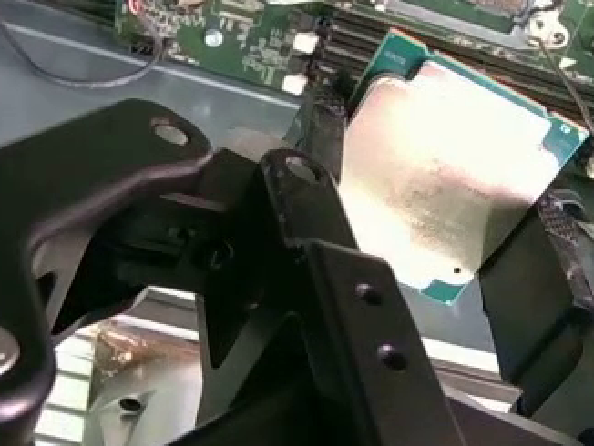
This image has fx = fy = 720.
How far back from the lens is point x=197, y=55 (cm)? Tell me briefly. Answer: Roughly 33.6 cm.
How far back from the lens is point x=257, y=377 (cm)? Tell me briefly. Answer: Roughly 9.6 cm.
How far back from the lens is point x=259, y=428 (cm)? Tell me briefly. Answer: Roughly 7.4 cm.
How far back from the lens is point x=228, y=192 (cm)? Tell me briefly. Answer: Roughly 11.3 cm.
